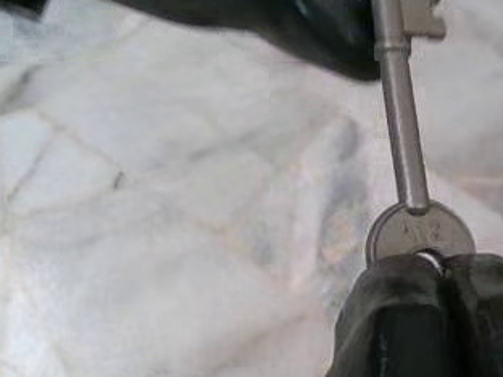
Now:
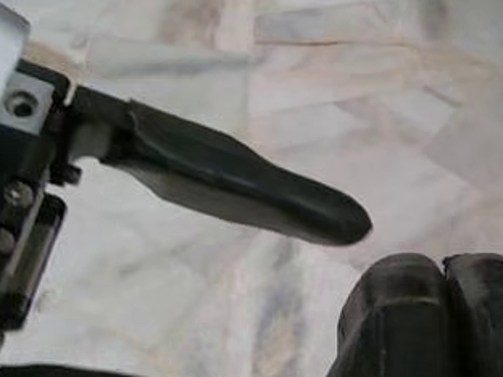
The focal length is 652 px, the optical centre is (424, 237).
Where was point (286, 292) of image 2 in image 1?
[351, 182]
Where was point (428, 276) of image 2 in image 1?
on the gripper
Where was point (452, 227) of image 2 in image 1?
out of view
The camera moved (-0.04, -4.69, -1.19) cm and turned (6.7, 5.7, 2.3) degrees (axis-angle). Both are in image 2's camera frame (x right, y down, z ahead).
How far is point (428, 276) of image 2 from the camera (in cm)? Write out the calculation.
In image 1: it moves with the camera, so can't triangulate
Depth ≈ 8.3 cm
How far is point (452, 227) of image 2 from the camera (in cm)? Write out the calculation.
In image 1: out of view, so can't triangulate
Depth ≈ 121.0 cm
